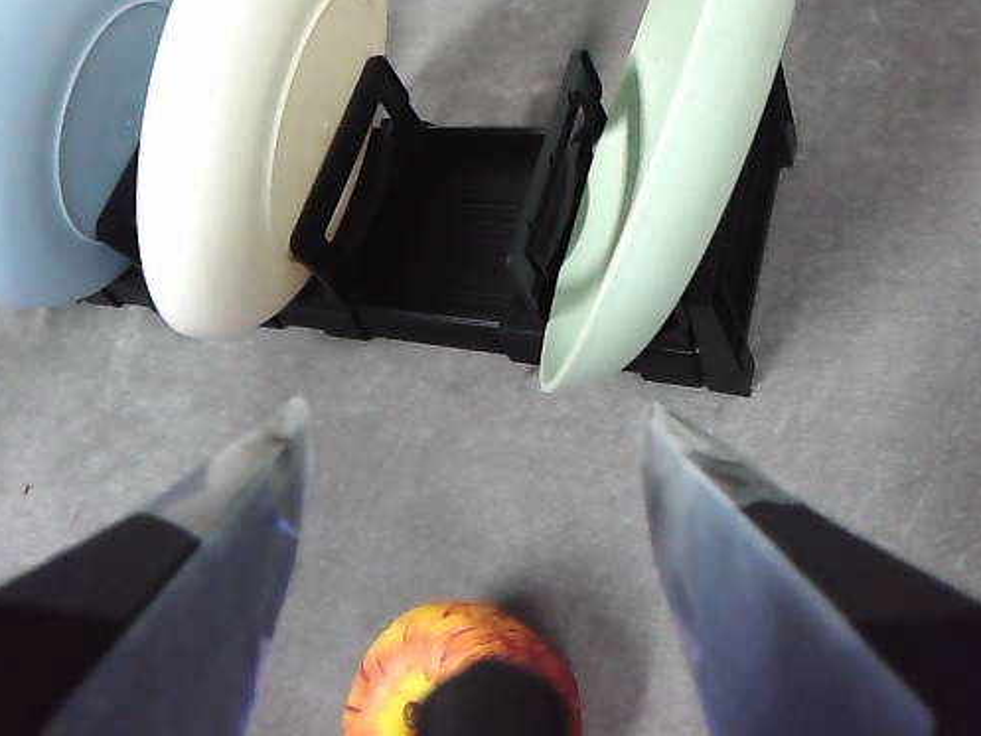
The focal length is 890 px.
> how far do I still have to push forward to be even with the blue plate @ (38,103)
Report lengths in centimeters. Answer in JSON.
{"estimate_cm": 25.9}
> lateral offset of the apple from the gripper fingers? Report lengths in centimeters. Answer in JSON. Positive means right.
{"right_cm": -1.2}
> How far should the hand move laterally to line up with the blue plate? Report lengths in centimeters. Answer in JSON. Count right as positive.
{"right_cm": -18.4}
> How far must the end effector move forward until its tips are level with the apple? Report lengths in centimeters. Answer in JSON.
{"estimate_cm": 9.6}
